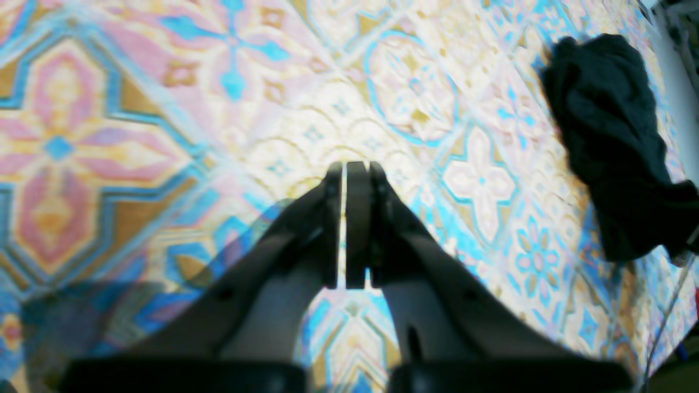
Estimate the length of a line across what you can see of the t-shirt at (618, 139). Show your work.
Physical size: about 23.9 cm
Edge pixels: (581, 43), (660, 245)
Size in pixels = sqrt((660 - 581)^2 + (245 - 43)^2) = 217 px
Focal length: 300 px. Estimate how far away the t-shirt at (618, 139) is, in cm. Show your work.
Distance from the camera = focal length * physical size / size in pixels = 300 * 23.9 / 217 = 33.0 cm
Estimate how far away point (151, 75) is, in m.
0.131
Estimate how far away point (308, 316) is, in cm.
14.7
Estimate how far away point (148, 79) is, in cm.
13.0
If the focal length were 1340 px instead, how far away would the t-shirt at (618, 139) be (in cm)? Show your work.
Distance from the camera = focal length * physical size / size in pixels = 1340 * 23.9 / 217 = 147.6 cm
